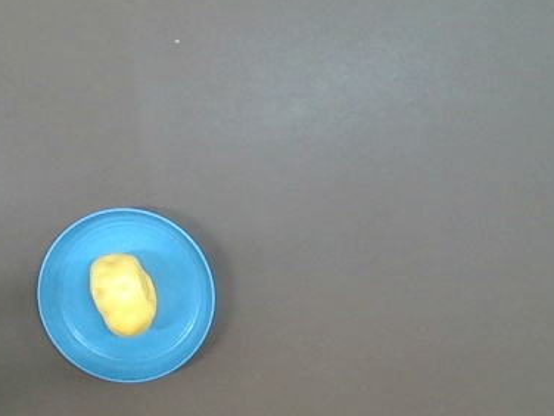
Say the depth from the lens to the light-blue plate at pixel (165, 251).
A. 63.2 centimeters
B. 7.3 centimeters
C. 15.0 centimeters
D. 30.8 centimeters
A

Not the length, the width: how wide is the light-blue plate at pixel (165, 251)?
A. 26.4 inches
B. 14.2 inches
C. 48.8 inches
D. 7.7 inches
D

